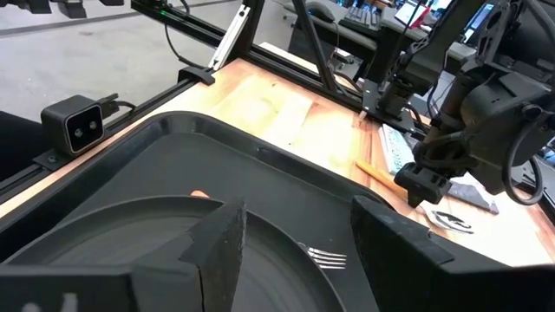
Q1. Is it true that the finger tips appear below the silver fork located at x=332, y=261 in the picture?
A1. no

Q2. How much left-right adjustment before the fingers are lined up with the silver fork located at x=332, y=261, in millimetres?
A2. 51 millimetres to the right

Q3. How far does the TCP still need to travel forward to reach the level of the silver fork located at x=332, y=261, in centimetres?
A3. 14.8 centimetres

